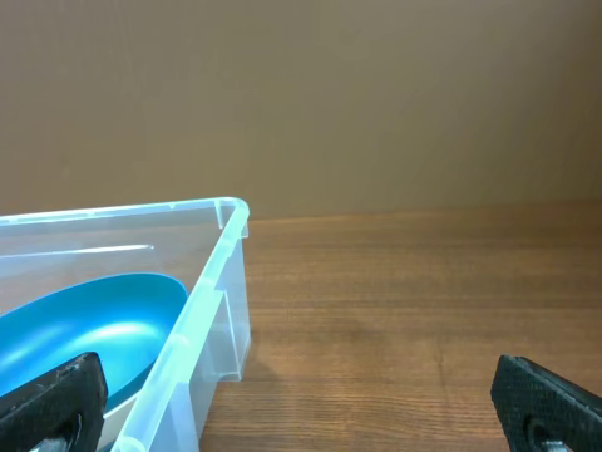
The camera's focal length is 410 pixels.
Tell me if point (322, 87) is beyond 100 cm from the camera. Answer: no
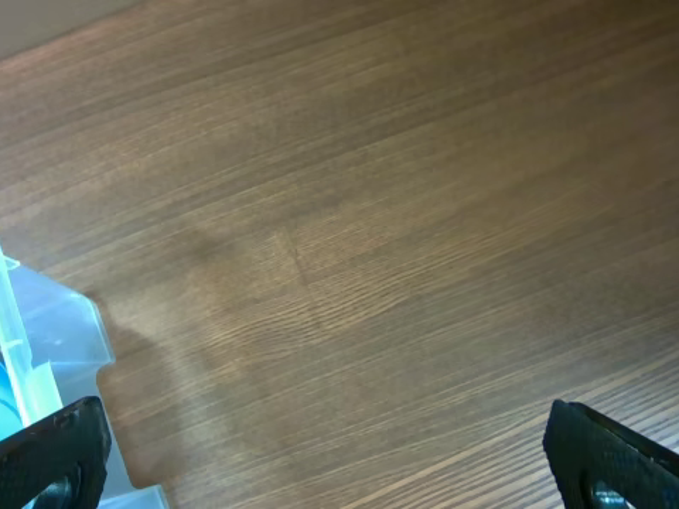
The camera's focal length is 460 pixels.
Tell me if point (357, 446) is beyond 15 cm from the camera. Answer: yes
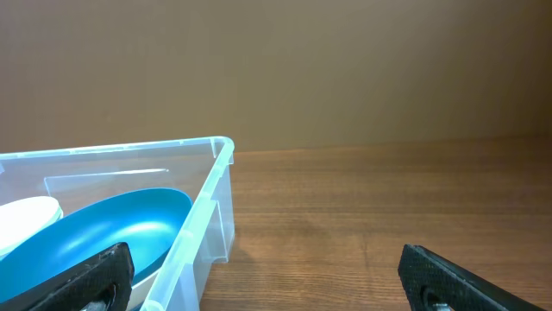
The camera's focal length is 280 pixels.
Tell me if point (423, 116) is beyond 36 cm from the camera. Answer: yes
